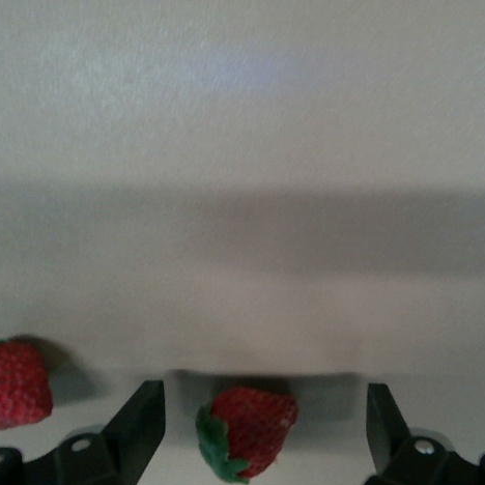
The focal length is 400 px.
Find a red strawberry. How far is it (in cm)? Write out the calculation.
Pixel: (6, 393)
Endpoints: (0, 341), (8, 427)
Size in the image = √((8 - 0)² + (427 - 341)²) = 86 px
Actual size ≈ 3.1 cm
Distance = focal length × actual size / size in the image = 400 × 3.1 / 86 = 14.4 cm
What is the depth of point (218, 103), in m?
0.131
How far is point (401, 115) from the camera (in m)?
0.131
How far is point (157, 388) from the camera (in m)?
0.145
